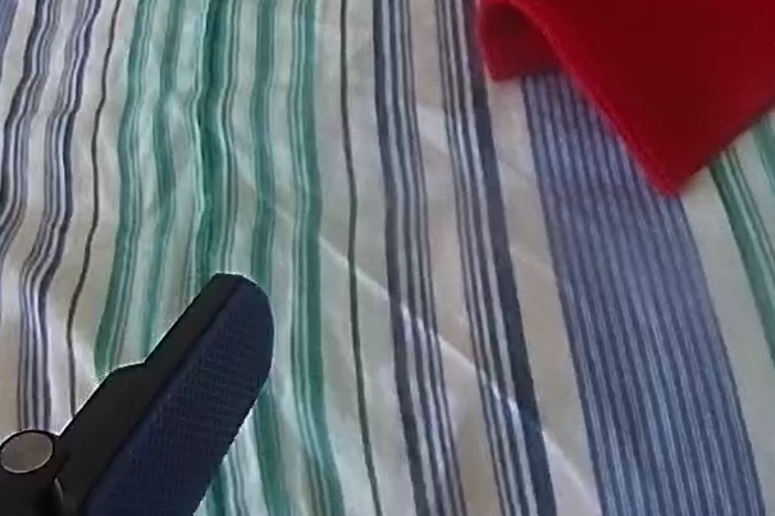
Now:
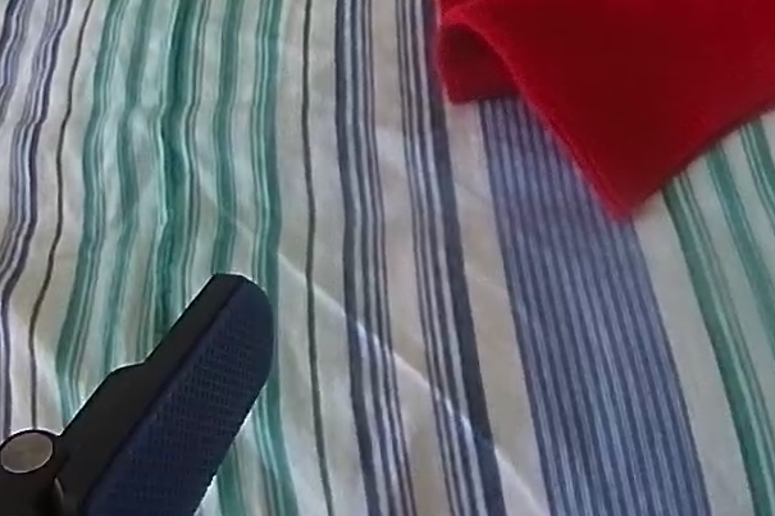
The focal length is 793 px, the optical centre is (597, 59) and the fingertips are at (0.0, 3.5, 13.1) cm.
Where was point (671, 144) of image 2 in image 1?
[719, 118]
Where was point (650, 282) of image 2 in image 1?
[699, 260]
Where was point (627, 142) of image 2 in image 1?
[673, 117]
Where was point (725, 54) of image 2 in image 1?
[771, 25]
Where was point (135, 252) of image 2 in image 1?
[173, 241]
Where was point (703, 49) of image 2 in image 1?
[749, 20]
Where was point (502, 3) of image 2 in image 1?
out of view
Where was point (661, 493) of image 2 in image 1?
[712, 477]
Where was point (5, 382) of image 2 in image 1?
[43, 377]
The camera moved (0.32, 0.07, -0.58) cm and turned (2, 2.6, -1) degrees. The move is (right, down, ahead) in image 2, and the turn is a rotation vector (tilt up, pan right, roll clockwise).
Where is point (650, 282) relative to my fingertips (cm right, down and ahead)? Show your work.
Match in image 1: (699, 260)
Lens distortion: small
Corrected for the turn = (699, 260) rotated by (-2, -2.6, 1) degrees = (660, 290)
Parallax in x = 660 - 650 = 10 px
Pixels from centre = 660 - 597 = 63 px
Depth = (focal length × move right - pixels from centre × move ahead) / parallax = (793 × 0.32 - 63 × (-0.58)) / 10 = (253.76 - (-36.54)) / 10 = 290.3 / 10 = 29.0 cm
Right of the camera ≈ 2.0 cm
Down from the camera ≈ 8.4 cm
Offset = (right, down, depth) - fingertips = (2.0, 8.4, 29.0) - (0.0, 3.5, 13.1) = (2.0, 4.9, 15.9) cm
Between the fingers? no
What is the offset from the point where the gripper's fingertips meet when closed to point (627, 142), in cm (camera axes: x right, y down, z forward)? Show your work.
Match in image 1: (673, 117)
Lens distortion: small
Corrected for the turn = (673, 117) rotated by (-2, -2.6, 1) degrees = (636, 146)
Parallax in x = 636 - 627 = 9 px, too small to triangulate
Depth ≈ 31.1 cm
Right of the camera = (x - centre x) × depth / focal length = (627 - 597) × 31.1 / 793 = 1.2 cm
Down from the camera = (y - centre y) × depth / focal length = (142 - 59) × 31.1 / 793 = 3.3 cm
Offset = (right, down, depth) - fingertips = (1.2, 3.3, 31.1) - (0.0, 3.5, 13.1) = (1.2, -0.2, 18.0) cm
Between the fingers? no
